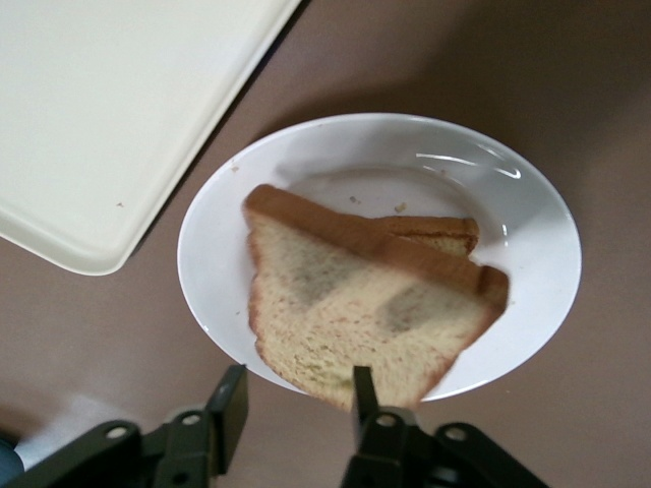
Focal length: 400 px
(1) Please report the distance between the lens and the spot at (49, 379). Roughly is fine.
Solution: Roughly 0.39 meters
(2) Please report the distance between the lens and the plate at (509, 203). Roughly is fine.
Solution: Roughly 0.19 meters
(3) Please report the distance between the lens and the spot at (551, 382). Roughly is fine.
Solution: Roughly 0.31 meters
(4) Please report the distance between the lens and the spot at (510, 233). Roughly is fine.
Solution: Roughly 0.20 meters
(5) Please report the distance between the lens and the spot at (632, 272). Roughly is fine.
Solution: Roughly 0.24 meters
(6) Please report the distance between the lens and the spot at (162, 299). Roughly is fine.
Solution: Roughly 0.29 meters
